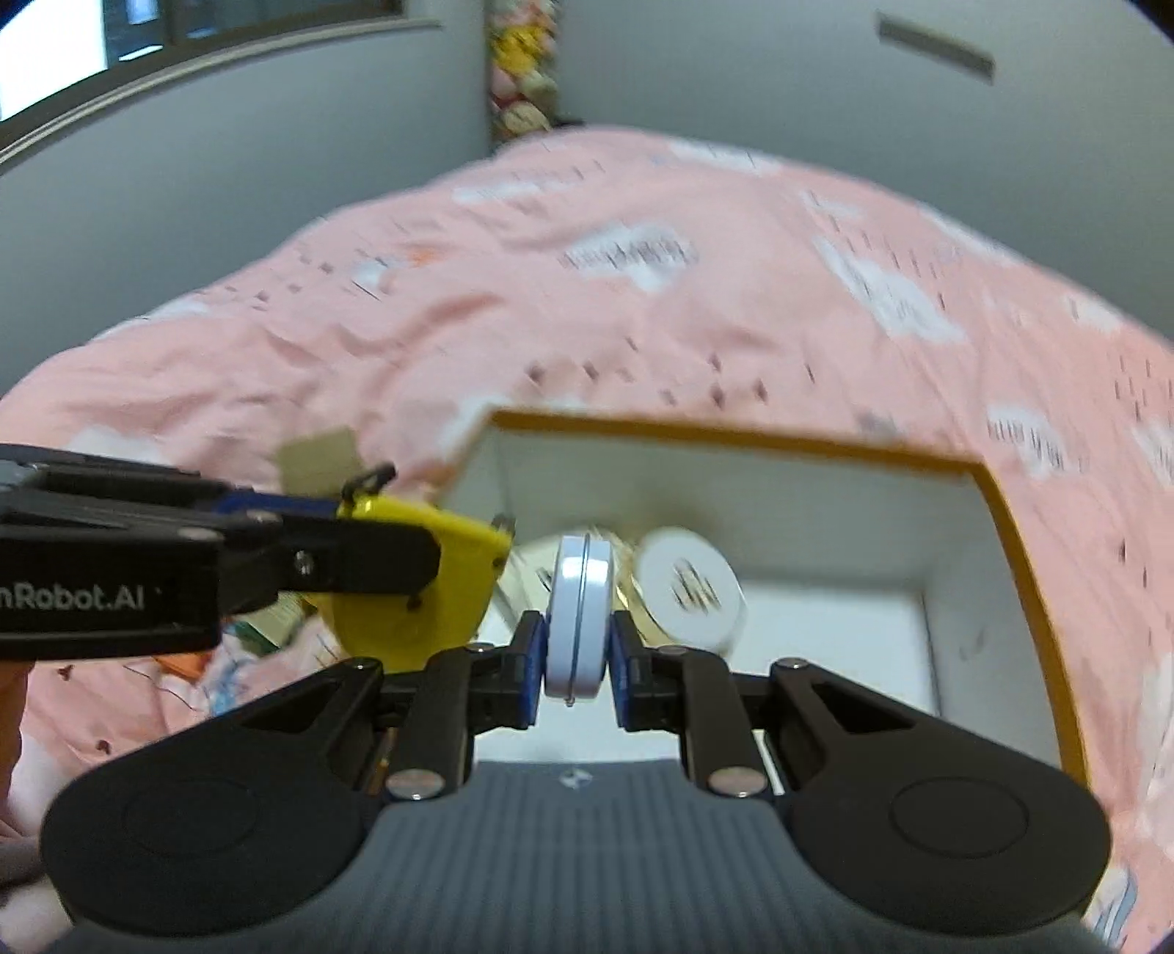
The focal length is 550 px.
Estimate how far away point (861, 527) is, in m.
0.30
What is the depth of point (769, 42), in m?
1.33
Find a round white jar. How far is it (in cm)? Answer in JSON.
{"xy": [691, 586], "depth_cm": 29.9}
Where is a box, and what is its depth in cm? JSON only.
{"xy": [732, 437], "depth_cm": 28.6}
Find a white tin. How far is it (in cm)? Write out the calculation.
Position in the image: (579, 623)
Edges: (546, 614), (610, 622)
Span in the image = √((610 − 546)² + (622 − 614)²) = 64 px
Actual span ≈ 1.5 cm
Distance = focal length × actual span ÷ span in the image = 550 × 1.5 ÷ 64 = 12.9 cm
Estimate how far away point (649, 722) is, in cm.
9.3
